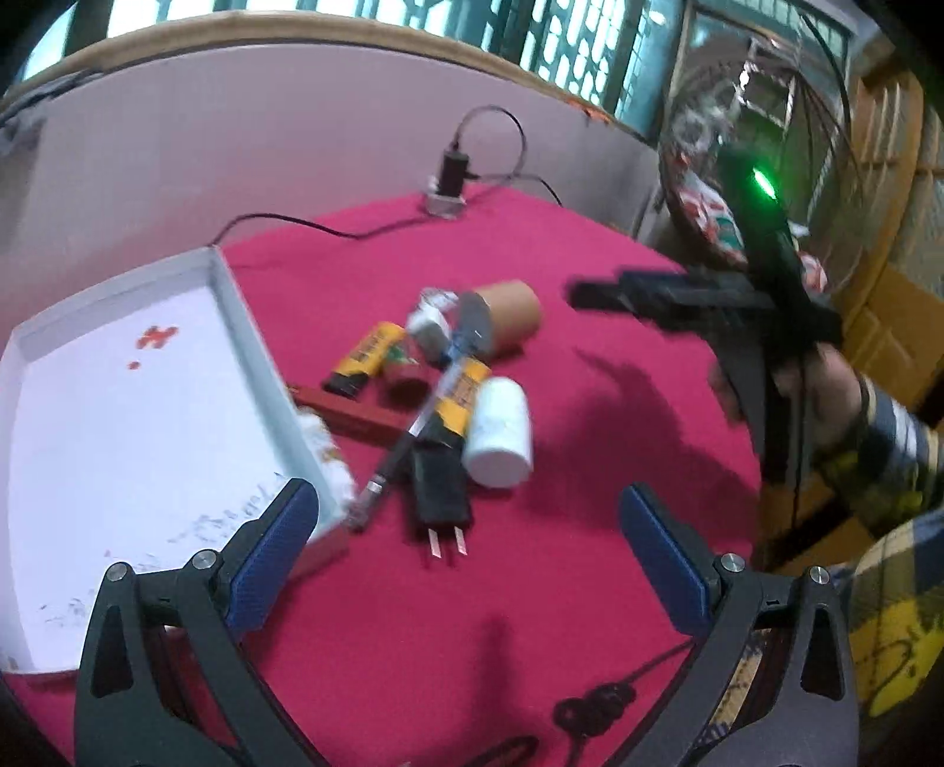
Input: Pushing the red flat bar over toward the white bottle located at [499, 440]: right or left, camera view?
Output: Right
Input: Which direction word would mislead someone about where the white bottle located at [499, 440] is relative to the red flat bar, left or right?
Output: Left
